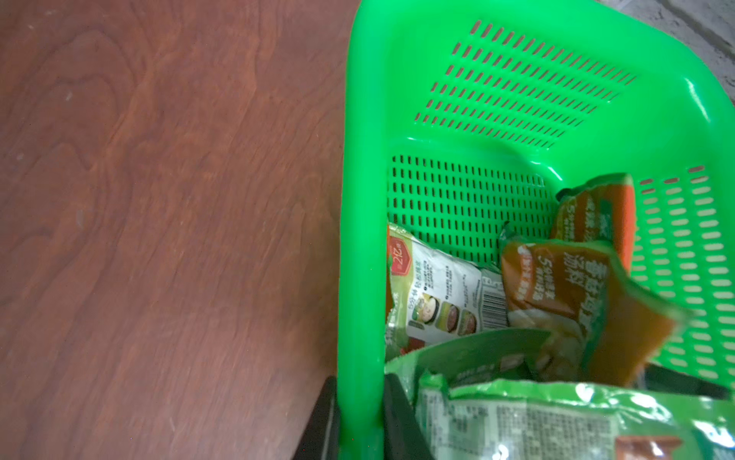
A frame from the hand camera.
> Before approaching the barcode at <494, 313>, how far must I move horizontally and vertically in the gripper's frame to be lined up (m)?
The in-plane displacement from the gripper axis to the barcode at <494, 313> amounts to 0.090 m right and 0.036 m down.
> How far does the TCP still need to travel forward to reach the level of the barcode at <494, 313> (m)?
0.072 m from the fingertips.
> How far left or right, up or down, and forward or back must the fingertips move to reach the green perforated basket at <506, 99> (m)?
Head 0.097 m right, 0.086 m up and 0.130 m forward.
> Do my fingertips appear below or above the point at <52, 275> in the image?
In the image, the fingertips are below the point at <52, 275>.
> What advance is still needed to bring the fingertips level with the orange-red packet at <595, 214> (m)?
0.092 m more.
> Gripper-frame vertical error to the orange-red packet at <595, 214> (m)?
Offset is 0.024 m up.
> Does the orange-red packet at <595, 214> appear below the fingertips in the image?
No.
